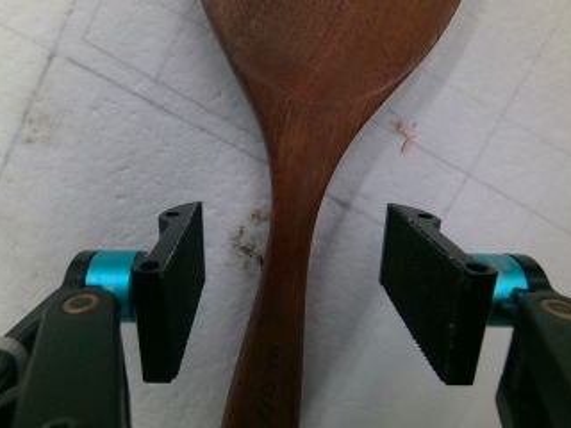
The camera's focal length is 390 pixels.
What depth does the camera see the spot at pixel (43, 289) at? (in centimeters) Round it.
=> ~11 cm
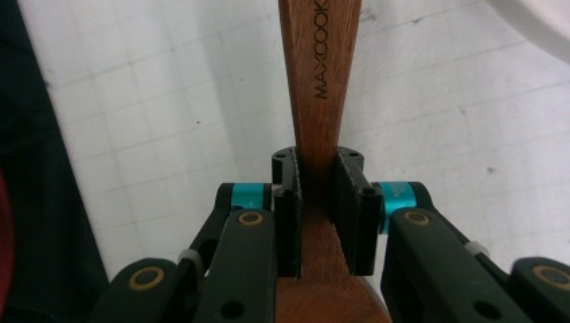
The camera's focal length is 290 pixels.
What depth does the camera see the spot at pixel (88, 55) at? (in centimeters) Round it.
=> ~15 cm
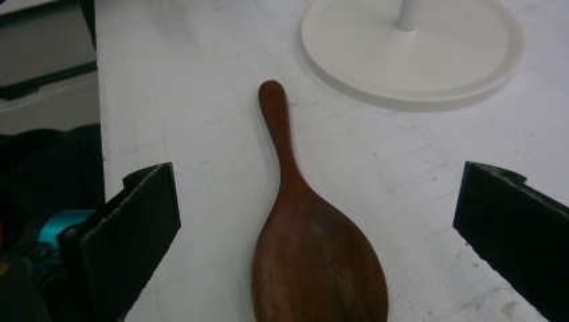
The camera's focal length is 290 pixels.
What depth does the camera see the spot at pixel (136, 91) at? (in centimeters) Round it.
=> ~28 cm
